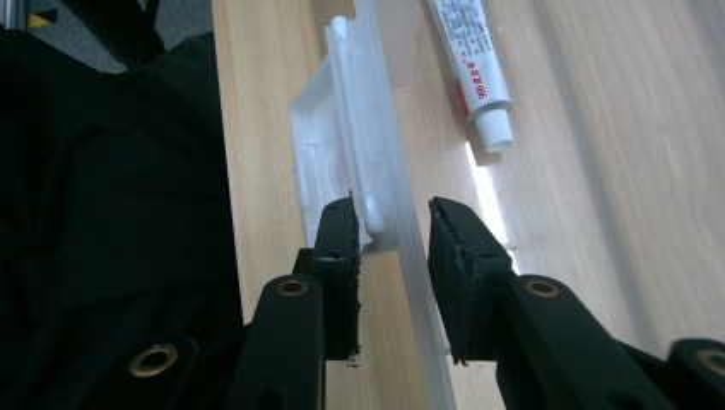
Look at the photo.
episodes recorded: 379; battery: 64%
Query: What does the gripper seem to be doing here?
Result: handling a translucent plastic piece
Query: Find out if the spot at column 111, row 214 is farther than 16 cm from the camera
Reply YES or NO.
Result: YES.
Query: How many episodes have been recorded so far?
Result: So far, 379 episodes have been recorded.
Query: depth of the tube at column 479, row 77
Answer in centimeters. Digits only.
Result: 17.4
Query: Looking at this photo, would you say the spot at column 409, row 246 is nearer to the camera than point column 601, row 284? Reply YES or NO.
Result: YES.
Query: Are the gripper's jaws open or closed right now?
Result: open
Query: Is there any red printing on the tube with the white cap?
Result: Yes, there is red printing on the tube.
